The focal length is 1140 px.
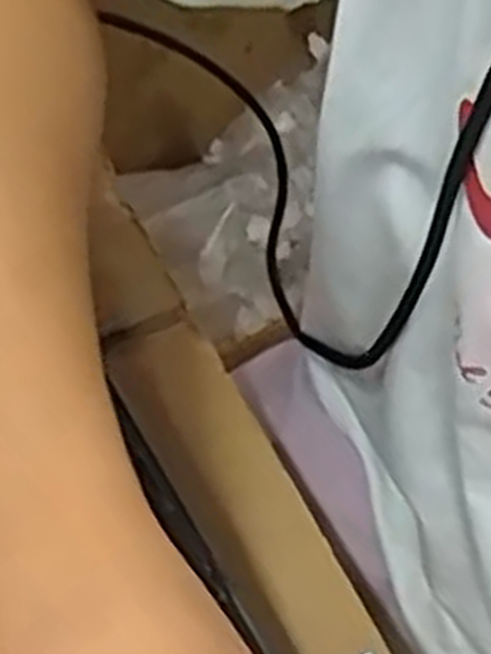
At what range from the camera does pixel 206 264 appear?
3.510 ft

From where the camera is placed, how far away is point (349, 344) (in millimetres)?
463

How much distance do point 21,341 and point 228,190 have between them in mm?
763

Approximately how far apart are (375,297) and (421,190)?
0.06 m

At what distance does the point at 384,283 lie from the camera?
1.338ft

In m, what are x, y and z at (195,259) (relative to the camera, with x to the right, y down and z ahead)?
(-0.045, -0.062, 1.073)

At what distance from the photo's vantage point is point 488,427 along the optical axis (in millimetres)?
377

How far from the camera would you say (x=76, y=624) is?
0.25 metres

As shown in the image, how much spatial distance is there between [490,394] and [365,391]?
0.421 feet

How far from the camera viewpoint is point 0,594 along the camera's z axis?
26.4 cm

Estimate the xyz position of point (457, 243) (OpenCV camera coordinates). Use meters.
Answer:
(0.066, -0.026, 0.354)

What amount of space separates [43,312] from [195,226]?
0.77m

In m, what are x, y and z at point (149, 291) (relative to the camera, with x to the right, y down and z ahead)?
(-0.039, -0.014, 0.486)

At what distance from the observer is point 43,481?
0.910ft

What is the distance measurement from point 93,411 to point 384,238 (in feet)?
0.46

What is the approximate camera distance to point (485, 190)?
31.9 centimetres

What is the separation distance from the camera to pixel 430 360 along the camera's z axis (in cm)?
40.8

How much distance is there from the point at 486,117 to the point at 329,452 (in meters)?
0.27
